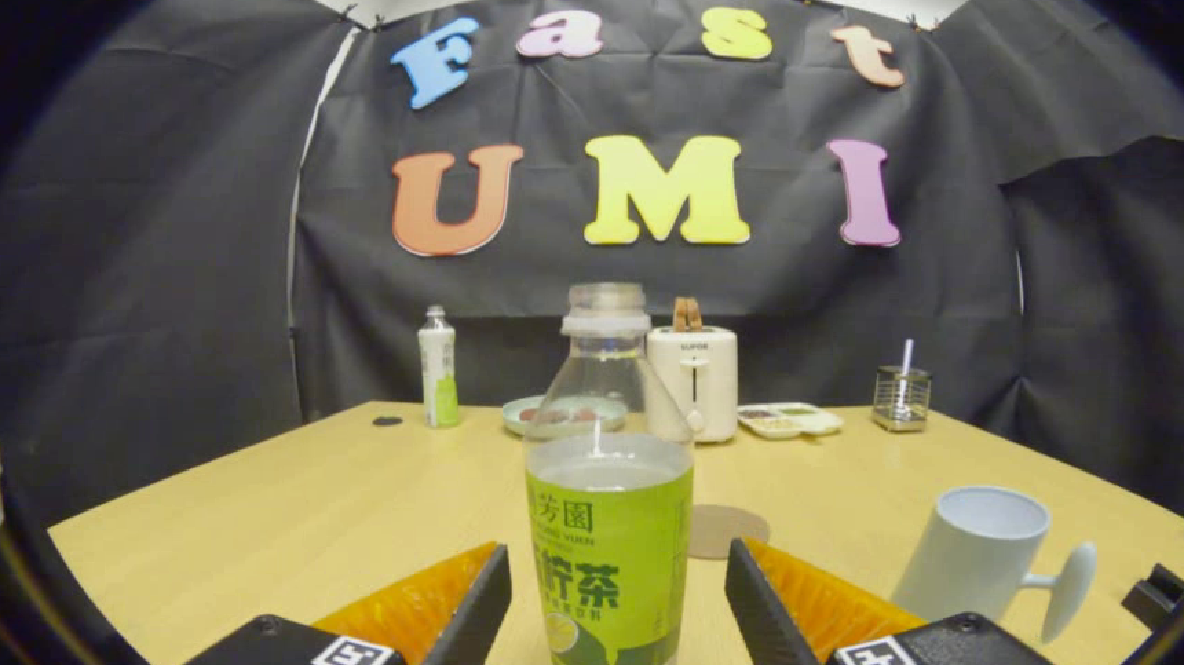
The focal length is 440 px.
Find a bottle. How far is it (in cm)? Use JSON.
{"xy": [609, 435], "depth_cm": 14.1}
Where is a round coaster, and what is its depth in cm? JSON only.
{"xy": [719, 521], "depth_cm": 35.8}
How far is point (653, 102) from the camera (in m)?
0.81
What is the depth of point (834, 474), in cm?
45.0
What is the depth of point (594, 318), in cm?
14.7
